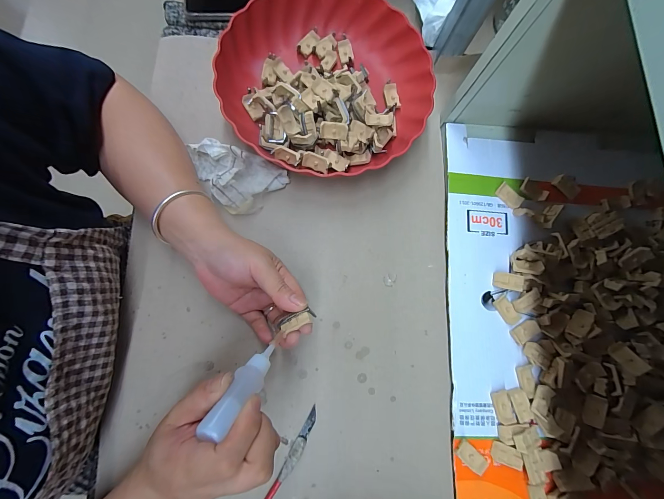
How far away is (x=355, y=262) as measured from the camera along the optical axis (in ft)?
1.115

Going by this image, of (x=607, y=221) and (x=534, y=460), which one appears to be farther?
(x=607, y=221)

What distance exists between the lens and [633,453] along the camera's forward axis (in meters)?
0.293

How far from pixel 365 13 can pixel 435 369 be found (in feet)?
1.436

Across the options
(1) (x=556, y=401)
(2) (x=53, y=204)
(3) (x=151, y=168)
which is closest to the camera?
(2) (x=53, y=204)

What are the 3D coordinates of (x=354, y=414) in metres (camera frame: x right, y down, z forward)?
(0.024, 0.176, 0.309)

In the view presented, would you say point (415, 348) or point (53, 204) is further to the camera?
point (415, 348)

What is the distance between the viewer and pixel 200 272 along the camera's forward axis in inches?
11.03

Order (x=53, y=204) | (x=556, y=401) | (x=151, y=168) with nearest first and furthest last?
1. (x=53, y=204)
2. (x=151, y=168)
3. (x=556, y=401)

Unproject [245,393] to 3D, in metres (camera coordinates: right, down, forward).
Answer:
(-0.059, 0.098, 0.198)

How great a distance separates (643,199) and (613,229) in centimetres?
8.3

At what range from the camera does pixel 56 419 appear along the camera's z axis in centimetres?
21.2

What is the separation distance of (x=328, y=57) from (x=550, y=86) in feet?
0.845

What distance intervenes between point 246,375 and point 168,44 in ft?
1.345

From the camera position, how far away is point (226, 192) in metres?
0.326

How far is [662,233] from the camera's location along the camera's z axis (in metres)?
0.350

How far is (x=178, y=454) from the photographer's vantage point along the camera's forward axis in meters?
0.181

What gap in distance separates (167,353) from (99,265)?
0.355ft

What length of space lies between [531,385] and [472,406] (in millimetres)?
69

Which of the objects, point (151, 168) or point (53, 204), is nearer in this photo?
point (53, 204)

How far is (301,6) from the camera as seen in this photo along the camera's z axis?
364mm

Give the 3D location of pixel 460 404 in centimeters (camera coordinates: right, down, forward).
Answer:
(13.6, 16.3, 30.5)

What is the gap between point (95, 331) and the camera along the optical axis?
0.807ft
